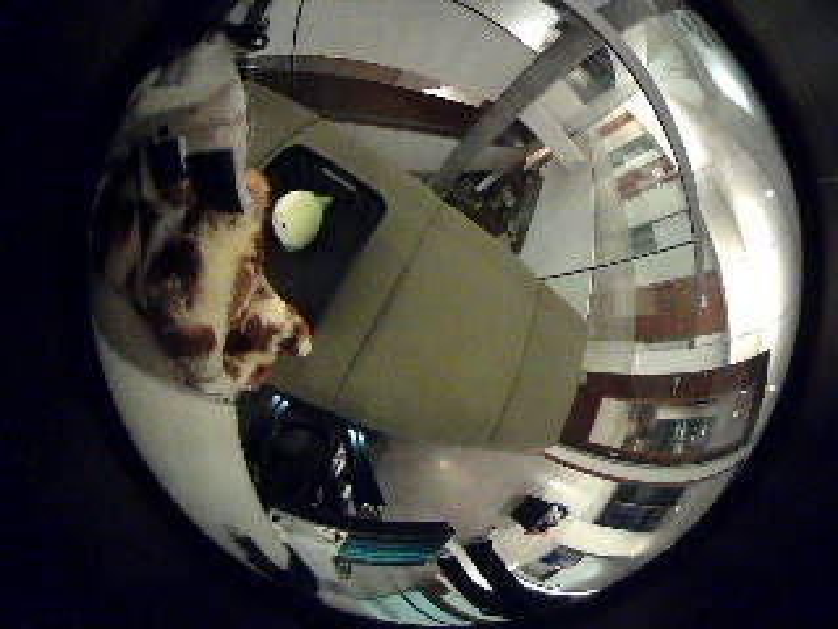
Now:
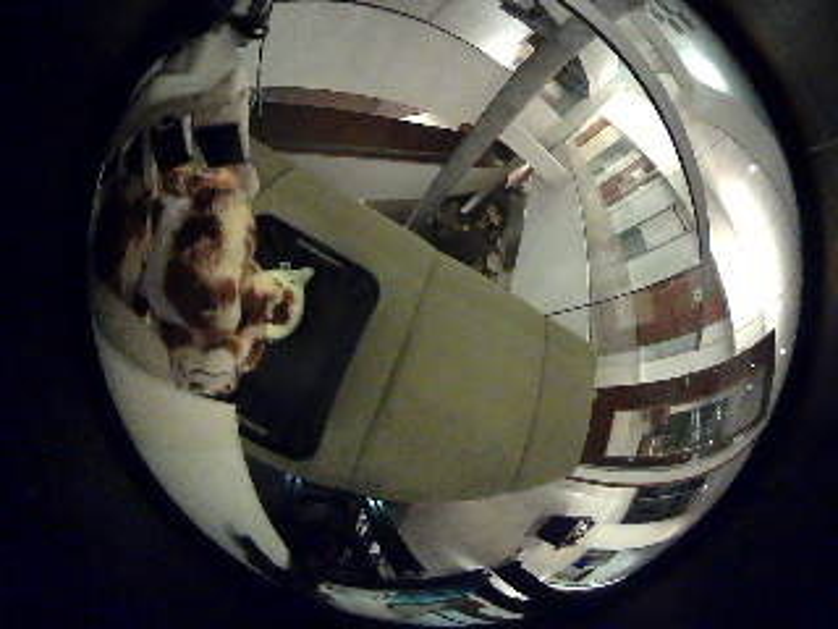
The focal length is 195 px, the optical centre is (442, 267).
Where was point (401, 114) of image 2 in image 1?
[423, 86]
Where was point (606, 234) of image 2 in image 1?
[617, 226]
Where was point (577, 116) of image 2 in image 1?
[602, 105]
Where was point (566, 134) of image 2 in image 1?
[589, 122]
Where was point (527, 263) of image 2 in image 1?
[536, 241]
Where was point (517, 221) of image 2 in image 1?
[530, 204]
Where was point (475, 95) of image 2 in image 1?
[497, 74]
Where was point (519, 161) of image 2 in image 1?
[538, 143]
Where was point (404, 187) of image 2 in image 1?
[421, 158]
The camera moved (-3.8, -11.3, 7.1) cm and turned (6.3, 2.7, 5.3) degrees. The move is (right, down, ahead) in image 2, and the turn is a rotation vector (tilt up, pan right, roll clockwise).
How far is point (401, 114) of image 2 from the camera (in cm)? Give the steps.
Same point in image 1: (423, 86)
Lens distortion: too large to triangulate
Depth by eye ≈ 383.7 cm
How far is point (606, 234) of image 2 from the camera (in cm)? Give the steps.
Same point in image 1: (617, 226)
Lens distortion: too large to triangulate
Depth by eye ≈ 260.7 cm
